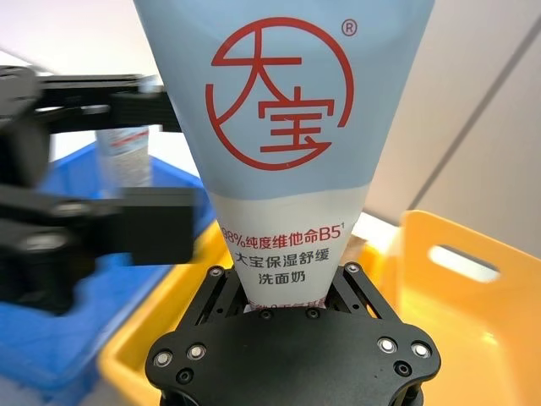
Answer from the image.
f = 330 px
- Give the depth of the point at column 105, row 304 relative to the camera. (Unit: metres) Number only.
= 0.302
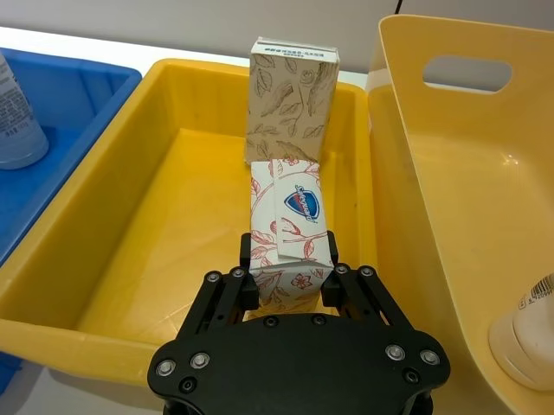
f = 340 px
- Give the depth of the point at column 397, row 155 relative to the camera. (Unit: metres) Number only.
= 0.182
